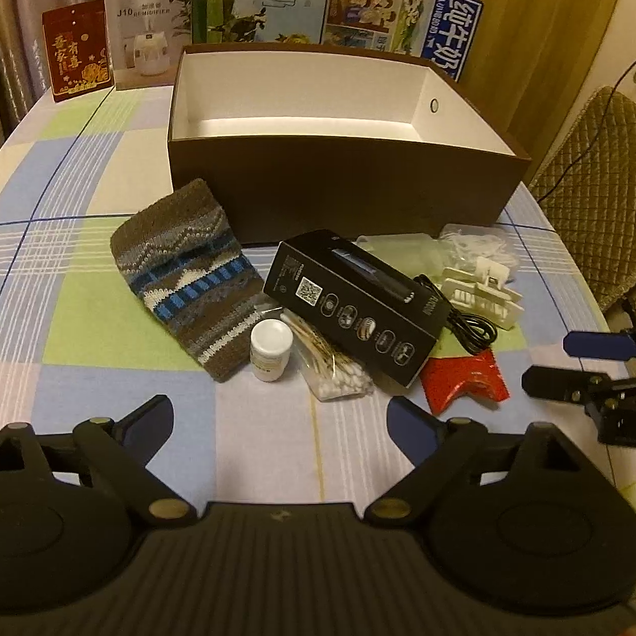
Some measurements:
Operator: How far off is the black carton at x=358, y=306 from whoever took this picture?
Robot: around 0.254 meters
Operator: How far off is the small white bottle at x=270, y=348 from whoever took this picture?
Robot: around 0.247 meters
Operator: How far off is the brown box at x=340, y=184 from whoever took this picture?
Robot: around 0.303 meters
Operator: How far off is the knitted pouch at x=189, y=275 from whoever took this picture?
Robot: around 0.283 meters
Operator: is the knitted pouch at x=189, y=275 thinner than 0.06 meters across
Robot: no
